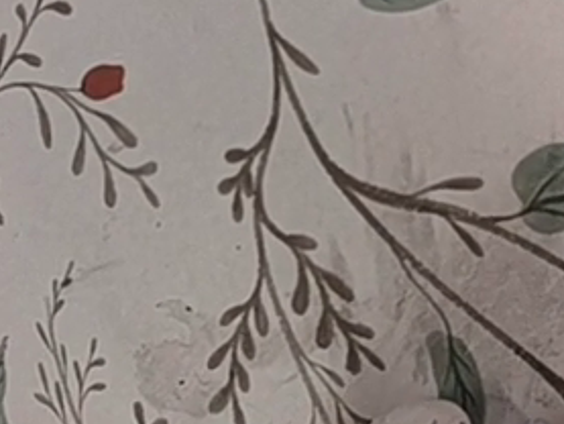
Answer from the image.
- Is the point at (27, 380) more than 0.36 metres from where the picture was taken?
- no
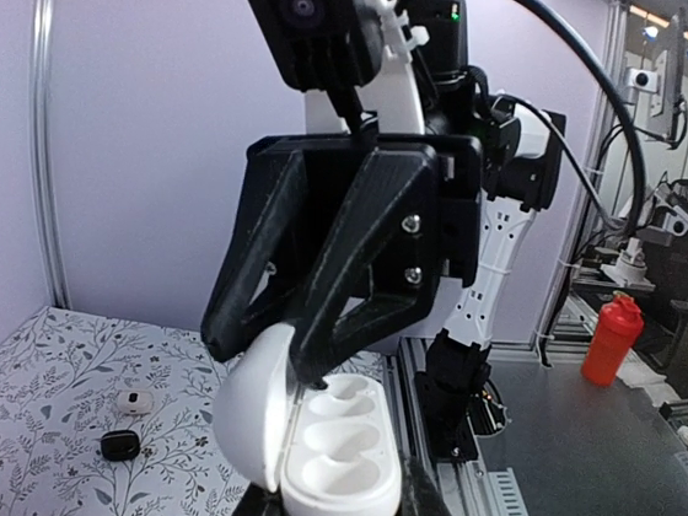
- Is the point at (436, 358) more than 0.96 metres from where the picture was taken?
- no
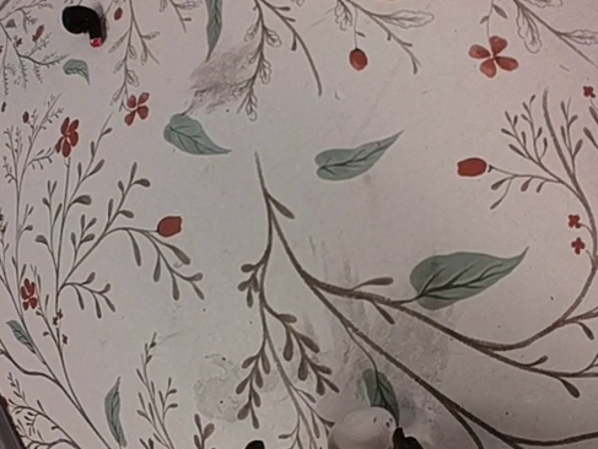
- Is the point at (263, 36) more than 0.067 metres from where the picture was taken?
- yes
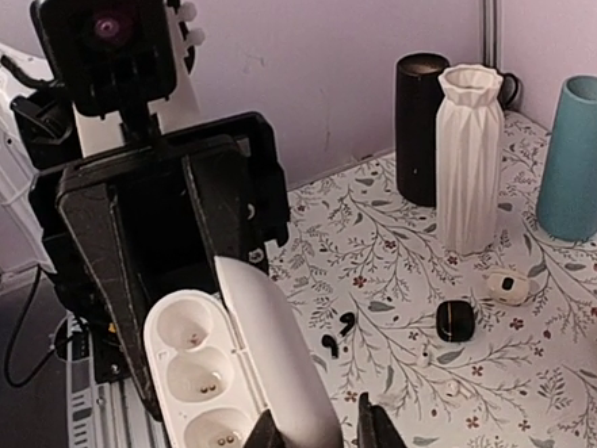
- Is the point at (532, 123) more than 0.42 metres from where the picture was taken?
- yes
